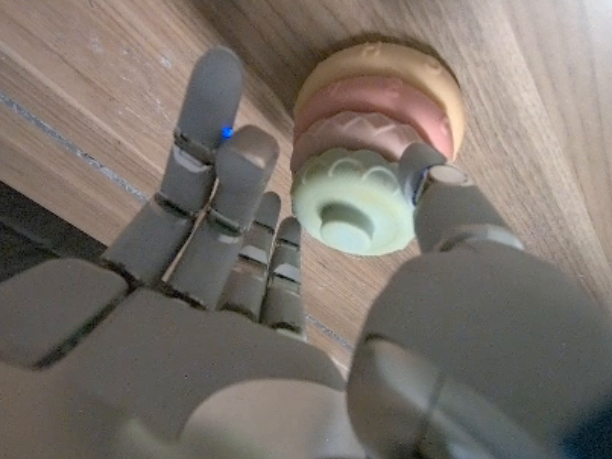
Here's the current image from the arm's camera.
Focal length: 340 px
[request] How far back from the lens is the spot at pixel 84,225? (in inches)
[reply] ~20.2in.
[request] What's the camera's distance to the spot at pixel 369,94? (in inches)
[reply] ~6.1in.
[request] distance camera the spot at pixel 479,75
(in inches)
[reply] ~6.8in.
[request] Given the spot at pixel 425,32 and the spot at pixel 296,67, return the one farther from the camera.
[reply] The spot at pixel 296,67.
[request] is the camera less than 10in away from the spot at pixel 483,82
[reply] Yep.
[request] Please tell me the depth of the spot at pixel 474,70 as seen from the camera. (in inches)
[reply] ~6.7in.
